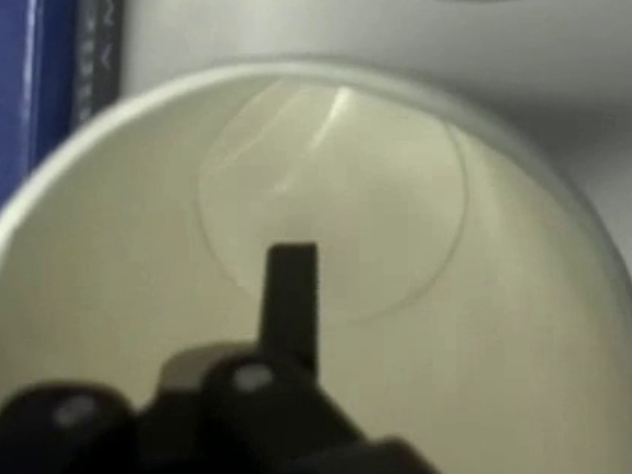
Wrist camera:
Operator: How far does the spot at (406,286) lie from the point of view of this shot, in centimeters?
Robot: Estimated at 24.1 centimeters.
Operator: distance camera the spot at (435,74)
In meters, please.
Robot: Depth: 0.241 meters.
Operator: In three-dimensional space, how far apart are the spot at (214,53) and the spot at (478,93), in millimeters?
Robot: They're about 58 millimeters apart.
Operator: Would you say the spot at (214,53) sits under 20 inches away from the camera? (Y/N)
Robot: Y.
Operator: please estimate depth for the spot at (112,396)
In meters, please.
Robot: Roughly 0.119 meters from the viewpoint.
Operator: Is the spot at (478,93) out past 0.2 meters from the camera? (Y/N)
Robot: Y.
